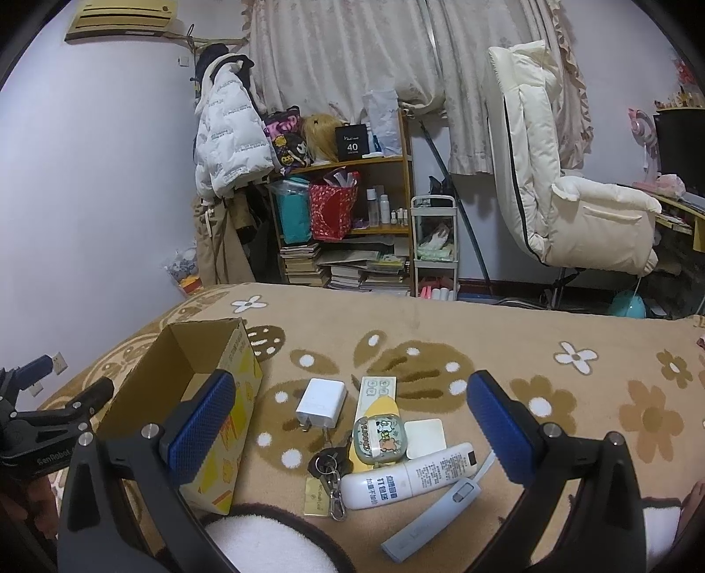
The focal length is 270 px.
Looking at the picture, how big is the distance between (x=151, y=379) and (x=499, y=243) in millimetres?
1468

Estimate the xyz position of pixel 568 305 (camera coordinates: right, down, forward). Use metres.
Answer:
(1.088, 0.059, 1.035)

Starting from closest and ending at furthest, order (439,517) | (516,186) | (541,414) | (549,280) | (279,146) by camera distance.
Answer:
(439,517) < (541,414) < (516,186) < (279,146) < (549,280)

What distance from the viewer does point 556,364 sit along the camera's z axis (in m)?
0.328

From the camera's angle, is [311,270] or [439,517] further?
[311,270]

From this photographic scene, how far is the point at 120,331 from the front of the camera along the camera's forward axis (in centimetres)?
100.6

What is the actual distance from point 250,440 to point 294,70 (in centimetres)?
157.4

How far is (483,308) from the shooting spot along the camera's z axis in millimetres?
517

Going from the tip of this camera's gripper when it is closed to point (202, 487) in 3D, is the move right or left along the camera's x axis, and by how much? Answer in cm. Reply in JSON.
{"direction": "left", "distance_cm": 13.5}

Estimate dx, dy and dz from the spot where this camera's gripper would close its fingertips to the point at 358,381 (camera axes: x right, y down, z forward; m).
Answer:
(0.010, 0.092, 0.252)

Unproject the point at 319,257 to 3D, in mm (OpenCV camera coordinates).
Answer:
(-154, -180, 1346)

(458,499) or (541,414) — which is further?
(541,414)

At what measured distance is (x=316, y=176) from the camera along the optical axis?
115.4 cm

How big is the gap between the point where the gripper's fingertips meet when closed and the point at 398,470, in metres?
0.169

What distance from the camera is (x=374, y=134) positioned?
1033 millimetres

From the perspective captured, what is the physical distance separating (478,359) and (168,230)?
1554 mm

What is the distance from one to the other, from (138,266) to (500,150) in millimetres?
1667

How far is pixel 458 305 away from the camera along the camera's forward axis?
1.776 feet

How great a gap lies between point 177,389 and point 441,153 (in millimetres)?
1371

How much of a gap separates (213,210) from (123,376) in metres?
0.997

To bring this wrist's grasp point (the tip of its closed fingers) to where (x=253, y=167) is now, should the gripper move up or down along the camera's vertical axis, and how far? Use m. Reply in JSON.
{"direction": "up", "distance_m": 0.524}

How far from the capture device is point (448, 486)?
21.4cm

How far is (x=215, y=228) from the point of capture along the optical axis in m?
1.213

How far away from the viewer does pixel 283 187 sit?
3.802 ft

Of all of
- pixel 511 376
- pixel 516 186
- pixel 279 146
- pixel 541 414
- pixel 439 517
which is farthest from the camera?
pixel 279 146

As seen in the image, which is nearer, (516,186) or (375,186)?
(516,186)

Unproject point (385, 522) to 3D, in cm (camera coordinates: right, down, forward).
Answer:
(3.4, 22.1, 19.2)
